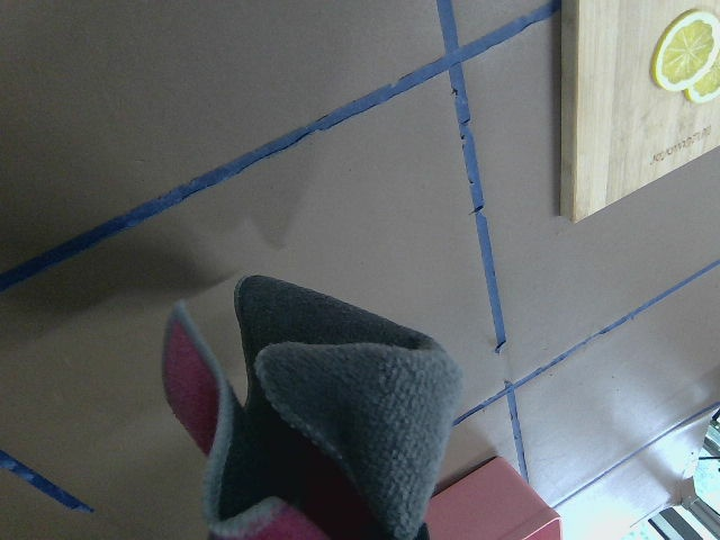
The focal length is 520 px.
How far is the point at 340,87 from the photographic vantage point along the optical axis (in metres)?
0.32

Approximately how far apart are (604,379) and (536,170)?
1.262 feet

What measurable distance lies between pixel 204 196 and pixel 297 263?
8.6cm

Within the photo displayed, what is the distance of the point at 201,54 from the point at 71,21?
61mm

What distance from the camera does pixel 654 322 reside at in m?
0.66

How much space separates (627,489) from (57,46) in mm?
1097

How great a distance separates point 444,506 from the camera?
0.64 m

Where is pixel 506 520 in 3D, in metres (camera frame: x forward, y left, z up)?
(0.612, -0.171, -0.290)

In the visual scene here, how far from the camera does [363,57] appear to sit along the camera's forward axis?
12.43 inches

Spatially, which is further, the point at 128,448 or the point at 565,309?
the point at 565,309

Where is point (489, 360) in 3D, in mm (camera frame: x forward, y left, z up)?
(548, -135, -92)

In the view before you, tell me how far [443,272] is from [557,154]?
13.3cm

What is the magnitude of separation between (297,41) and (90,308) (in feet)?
0.68

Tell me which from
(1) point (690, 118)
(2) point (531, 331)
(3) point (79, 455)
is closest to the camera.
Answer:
(3) point (79, 455)

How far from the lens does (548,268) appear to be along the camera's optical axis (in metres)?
0.50

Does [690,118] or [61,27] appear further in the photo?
[690,118]

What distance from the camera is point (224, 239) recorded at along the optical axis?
1.123 feet

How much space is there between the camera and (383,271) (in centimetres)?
41.7

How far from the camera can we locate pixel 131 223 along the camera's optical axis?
12.22 inches

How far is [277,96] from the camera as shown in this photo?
1.006 feet

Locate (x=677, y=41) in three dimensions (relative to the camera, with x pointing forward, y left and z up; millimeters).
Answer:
(388, -237, 173)

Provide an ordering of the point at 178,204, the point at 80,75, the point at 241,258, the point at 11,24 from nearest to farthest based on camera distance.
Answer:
the point at 11,24 < the point at 80,75 < the point at 178,204 < the point at 241,258
